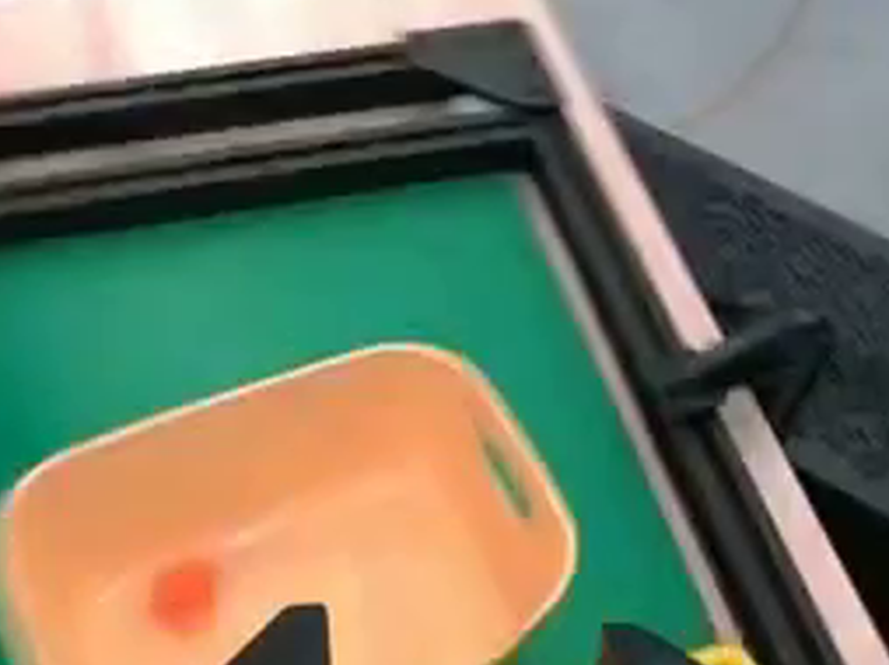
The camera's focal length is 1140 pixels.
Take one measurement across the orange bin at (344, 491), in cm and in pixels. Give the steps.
True size ≈ 16.7 cm
Opposite edges: (13, 655), (547, 477)
Size in the image = √((547 - 13)² + (655 - 477)²) = 563 px
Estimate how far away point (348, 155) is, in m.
0.474
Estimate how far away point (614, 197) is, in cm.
46.3
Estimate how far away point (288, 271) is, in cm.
45.9
